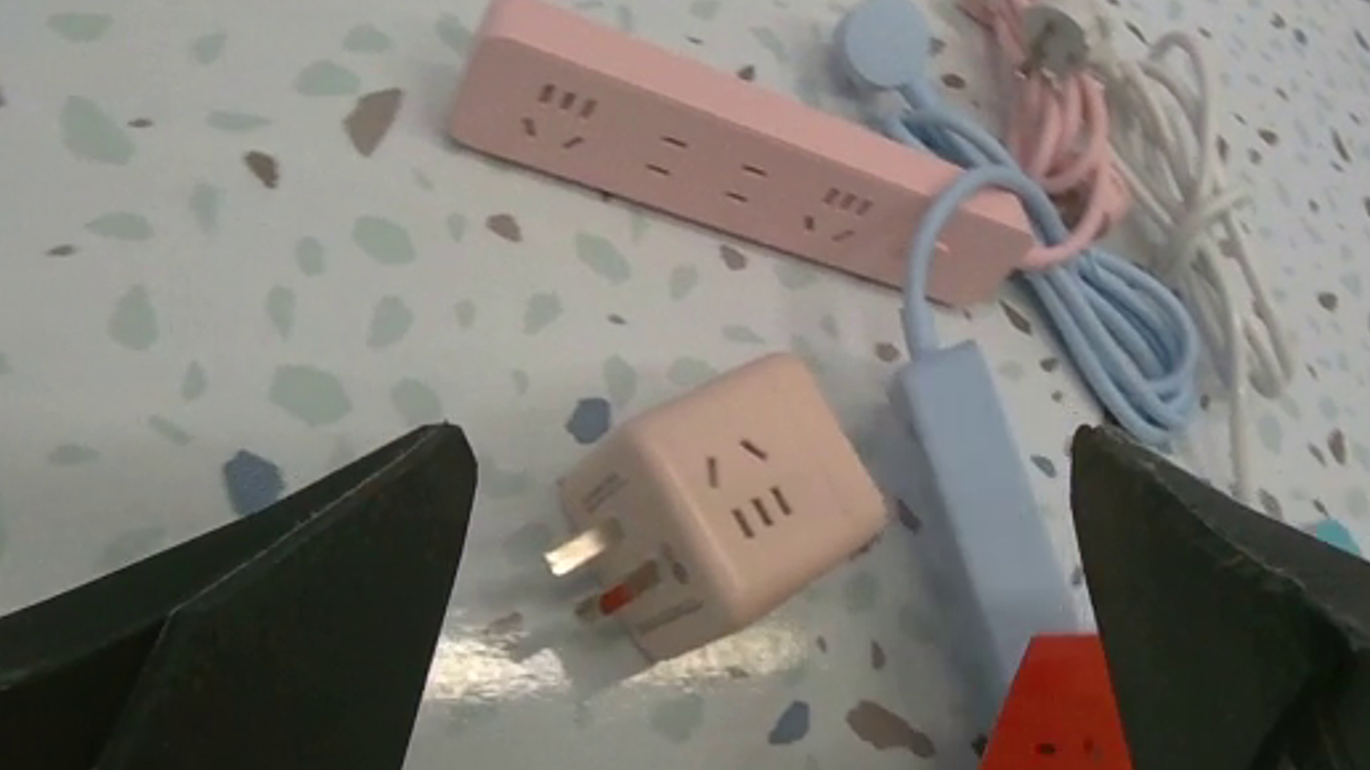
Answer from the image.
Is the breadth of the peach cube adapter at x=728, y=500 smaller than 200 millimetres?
Yes.
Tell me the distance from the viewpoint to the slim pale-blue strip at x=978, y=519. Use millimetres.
Roughly 307 millimetres.
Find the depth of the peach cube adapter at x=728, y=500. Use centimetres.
Roughly 24.9 centimetres.
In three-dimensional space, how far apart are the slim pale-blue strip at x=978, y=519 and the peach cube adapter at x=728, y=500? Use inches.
Roughly 3.6 inches.
